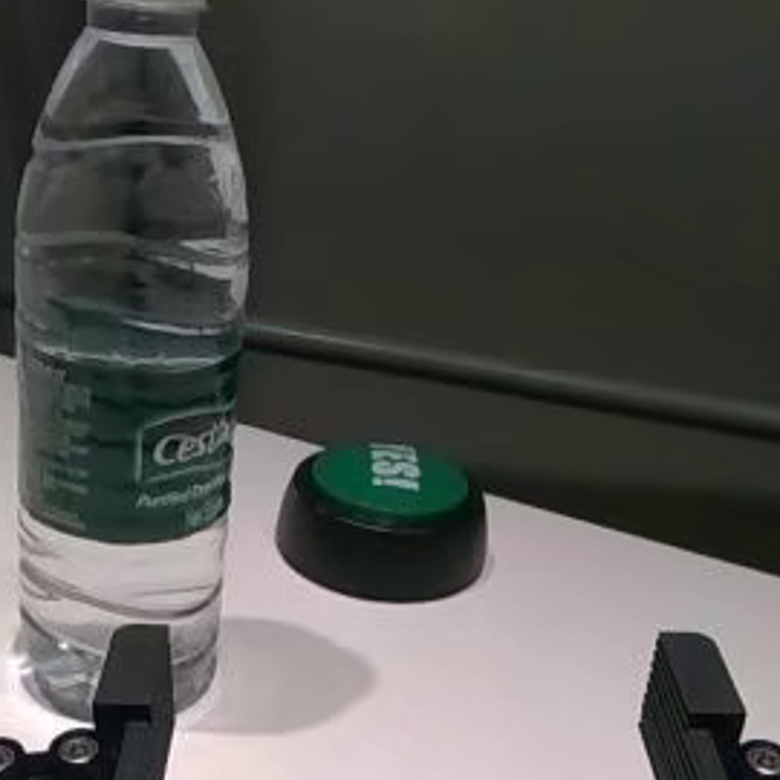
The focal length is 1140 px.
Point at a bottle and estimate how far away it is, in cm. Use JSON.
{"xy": [134, 183], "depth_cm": 27.5}
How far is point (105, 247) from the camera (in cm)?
27.9
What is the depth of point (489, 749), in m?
0.36
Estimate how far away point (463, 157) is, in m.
0.89
